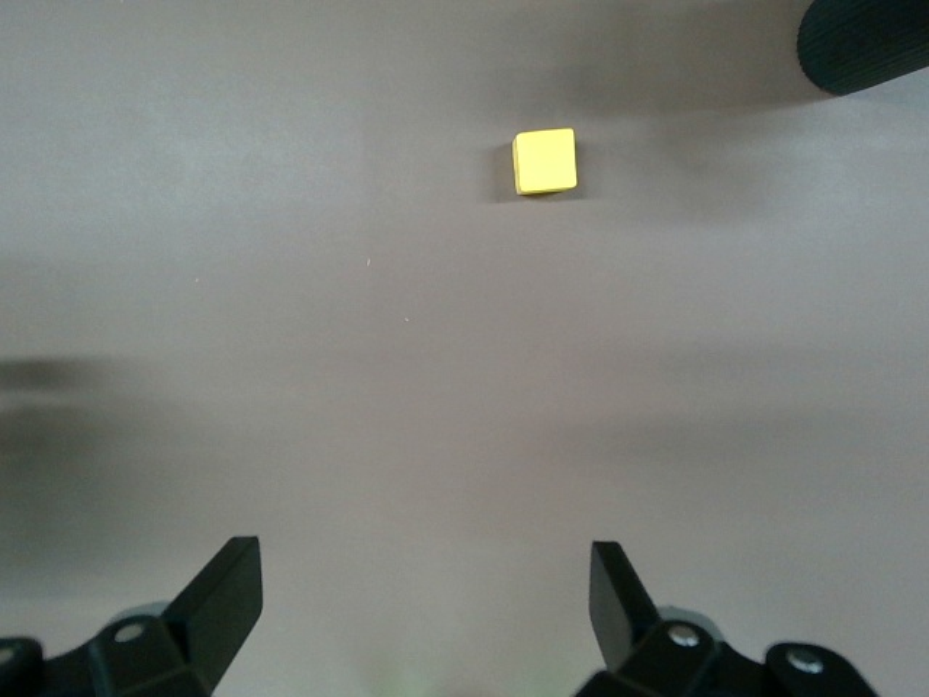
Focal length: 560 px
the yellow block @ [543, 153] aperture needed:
0.053 m
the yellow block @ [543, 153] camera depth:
0.480 m
